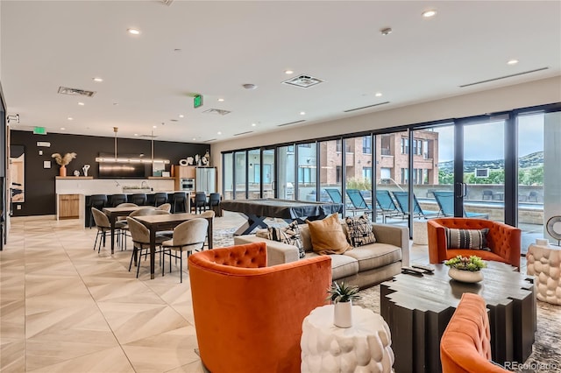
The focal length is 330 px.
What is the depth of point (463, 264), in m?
2.846
